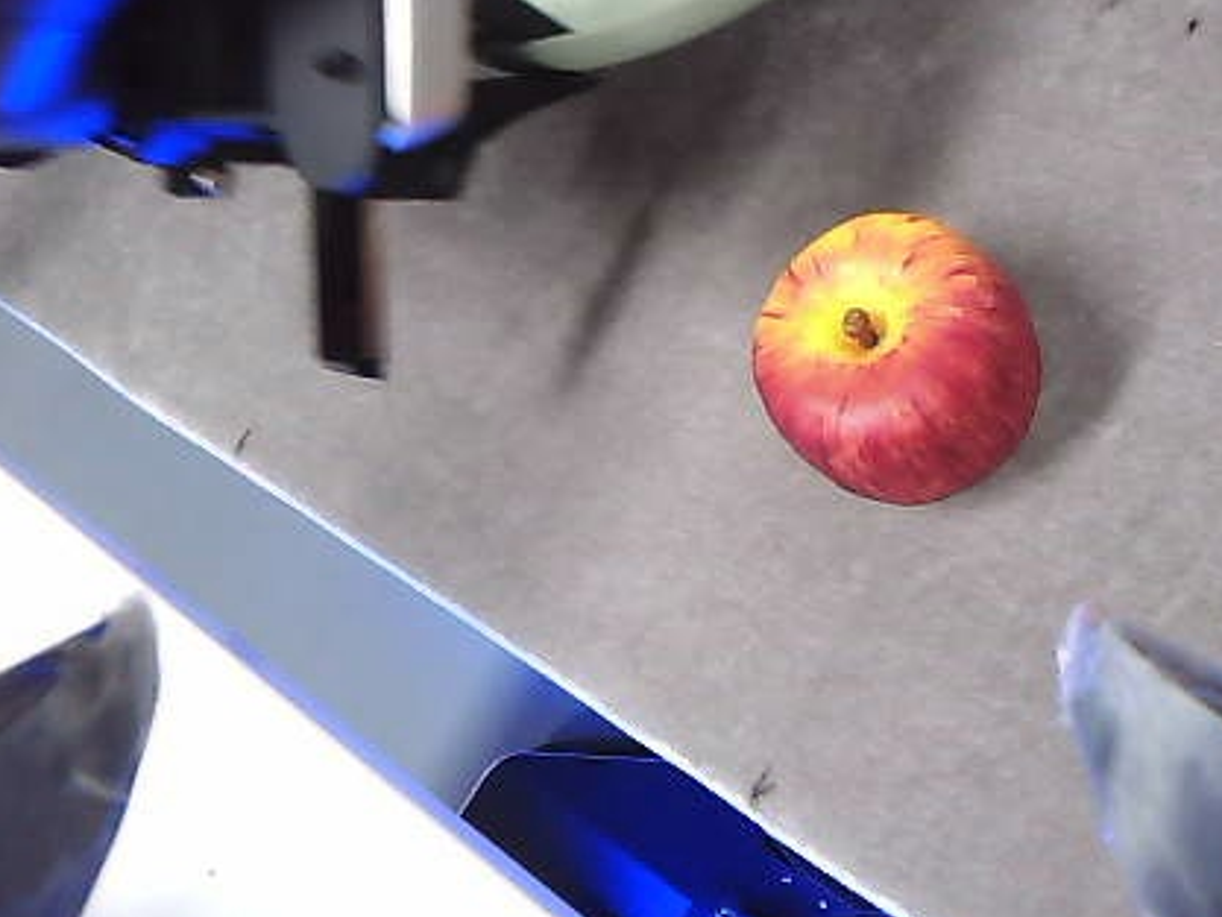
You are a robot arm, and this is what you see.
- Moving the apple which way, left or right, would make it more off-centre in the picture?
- right
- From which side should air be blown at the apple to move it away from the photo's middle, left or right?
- left
